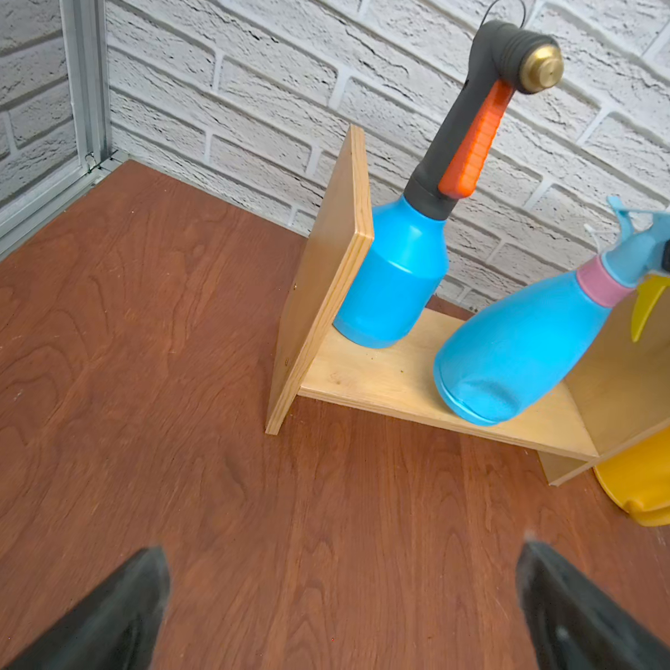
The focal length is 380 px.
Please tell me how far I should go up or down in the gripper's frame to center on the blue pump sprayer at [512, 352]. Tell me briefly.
Go 1.5 inches down.
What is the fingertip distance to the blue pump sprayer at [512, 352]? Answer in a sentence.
From the fingertips, the distance to the blue pump sprayer at [512, 352] comes to 8.6 inches.
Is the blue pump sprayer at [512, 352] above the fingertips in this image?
Yes.
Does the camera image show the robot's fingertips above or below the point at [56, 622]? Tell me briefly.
In the camera image, the robot's fingertips are above the point at [56, 622].
